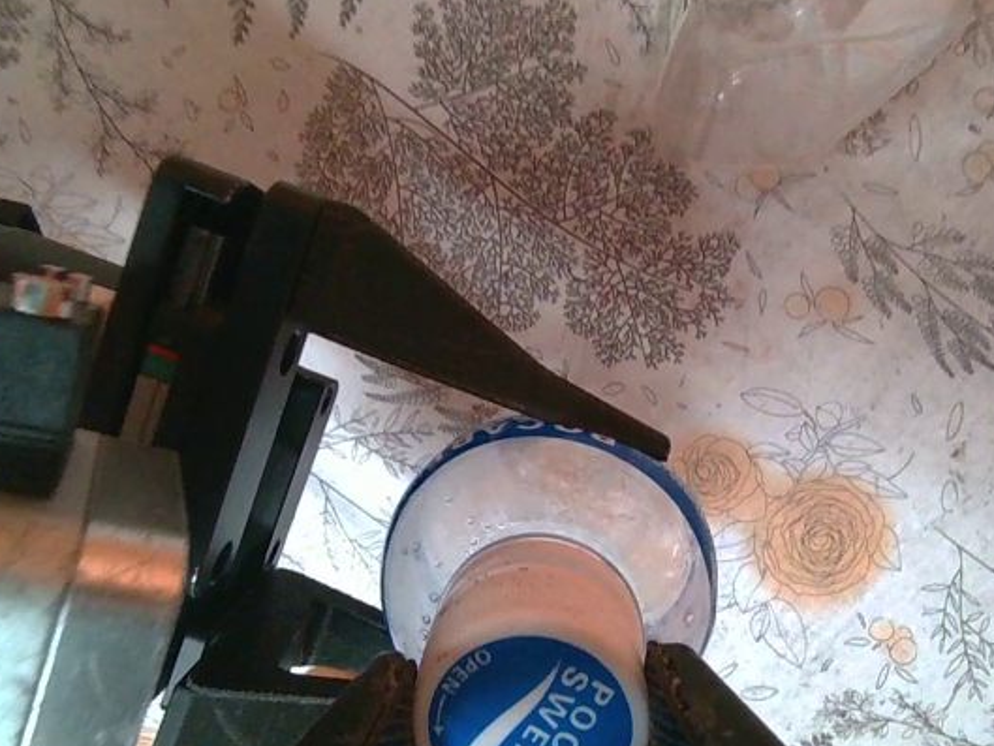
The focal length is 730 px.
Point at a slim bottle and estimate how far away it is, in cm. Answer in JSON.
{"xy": [795, 57], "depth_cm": 23.1}
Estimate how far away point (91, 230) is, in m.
0.260
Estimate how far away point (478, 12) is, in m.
0.239
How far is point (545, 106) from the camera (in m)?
0.240
